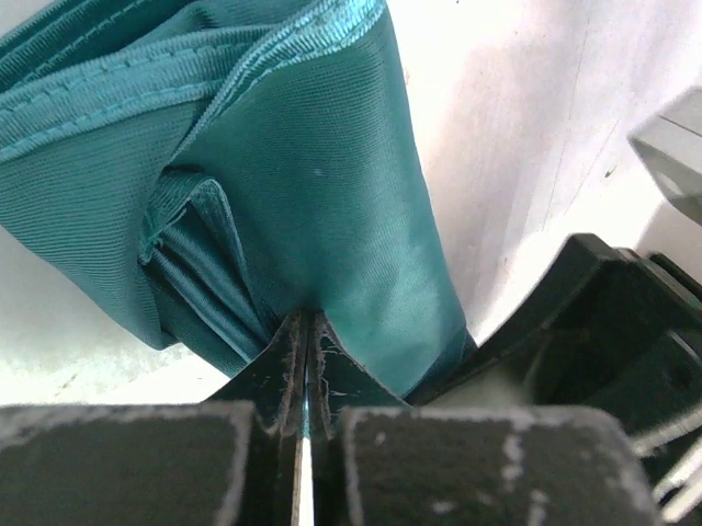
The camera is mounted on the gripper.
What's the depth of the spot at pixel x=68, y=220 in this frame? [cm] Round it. Estimated at 8cm.
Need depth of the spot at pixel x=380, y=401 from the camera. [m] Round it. It's about 0.08m away.
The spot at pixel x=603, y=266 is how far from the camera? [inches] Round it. 7in from the camera.
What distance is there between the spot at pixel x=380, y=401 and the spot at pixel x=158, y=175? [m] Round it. Estimated: 0.06m.
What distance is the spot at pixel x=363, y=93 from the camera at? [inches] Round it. It's 4in away.
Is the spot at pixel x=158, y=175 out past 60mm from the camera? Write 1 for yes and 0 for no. 1
